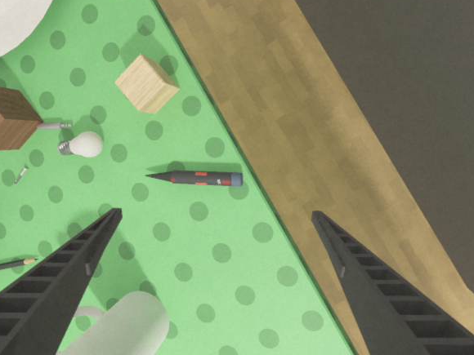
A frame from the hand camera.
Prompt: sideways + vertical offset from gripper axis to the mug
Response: Left 9.3 centimeters, down 17.7 centimeters.

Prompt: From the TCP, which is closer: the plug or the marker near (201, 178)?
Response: The marker.

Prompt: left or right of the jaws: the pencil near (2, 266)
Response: Left.

